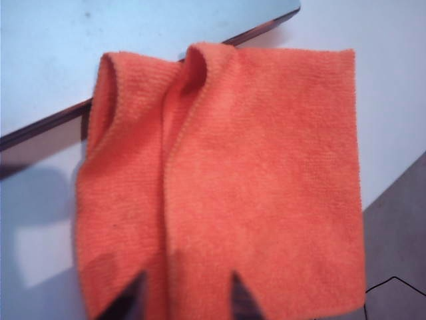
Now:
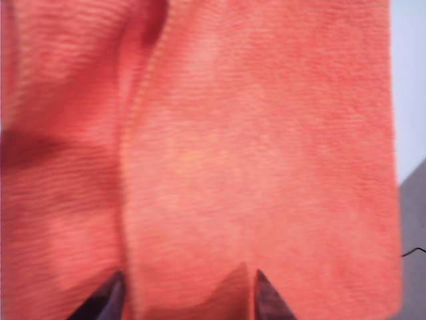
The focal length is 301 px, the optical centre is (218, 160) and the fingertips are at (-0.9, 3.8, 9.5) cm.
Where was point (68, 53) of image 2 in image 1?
[141, 102]
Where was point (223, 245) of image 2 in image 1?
[233, 241]
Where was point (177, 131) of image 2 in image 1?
[202, 156]
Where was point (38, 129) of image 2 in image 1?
[115, 151]
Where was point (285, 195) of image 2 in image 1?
[278, 208]
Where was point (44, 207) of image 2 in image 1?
[109, 205]
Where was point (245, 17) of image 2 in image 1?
[252, 80]
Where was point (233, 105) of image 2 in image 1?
[242, 140]
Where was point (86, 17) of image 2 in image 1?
[153, 80]
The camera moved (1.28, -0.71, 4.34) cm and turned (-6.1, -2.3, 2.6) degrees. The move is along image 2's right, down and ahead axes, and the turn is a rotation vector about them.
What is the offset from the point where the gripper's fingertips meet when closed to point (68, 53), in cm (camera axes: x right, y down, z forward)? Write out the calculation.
Match in image 1: (141, 102)
Lens distortion: small
Without the rotation = (141, 102) rotated by (6.1, 2.3, -2.6) degrees = (149, 72)
Disparity in x = 149 - 68 = 81 px
Pixels from centre = 149 - 218 = -69 px
Depth = (focal length × move right - pixels from centre × move ahead) / disparity = (301 × 1.28 - (-69) × 4.34) / 81 = (385.28 - (-299.46)) / 81 = 684.74 / 81 = 8.5 cm
Right of the camera = (x - centre x) × depth / focal length = (68 - 218) × 8.5 / 301 = -4.2 cm
Down from the camera = (y - centre y) × depth / focal length = (53 - 160) × 8.5 / 301 = -3.0 cm
From the fingertips = (right, down, depth) - fingertips = (-4.2, -3.0, 8.5) - (-0.9, 3.8, 9.5) = (-3.3, -6.8, -1.0) cm
Is that point where the fingertips would close? no
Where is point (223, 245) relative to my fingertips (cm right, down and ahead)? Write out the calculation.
Match in image 1: (233, 241)
Lens distortion: small
Without the rotation = (233, 241) rotated by (6.1, 2.3, -2.6) degrees = (248, 207)
Disparity in y = 207 - 245 = -38 px
Pixels from centre = 207 - 160 = 47 px
Depth = (focal length × move down - pixels from centre × move ahead) / disparity = (301 × (-0.71) - 47 × 4.34) / (-38) = (-213.71 - 203.98) / (-38) = -417.69 / (-38) = 11.0 cm
Right of the camera = (x - centre x) × depth / focal length = (223 - 218) × 11.0 / 301 = 0.2 cm
Down from the camera = (y - centre y) × depth / focal length = (245 - 160) × 11.0 / 301 = 3.1 cm
From the fingertips = (right, down, depth) - fingertips = (0.2, 3.1, 11.0) - (-0.9, 3.8, 9.5) = (1.1, -0.7, 1.5) cm
Is that point where the fingertips would close? no
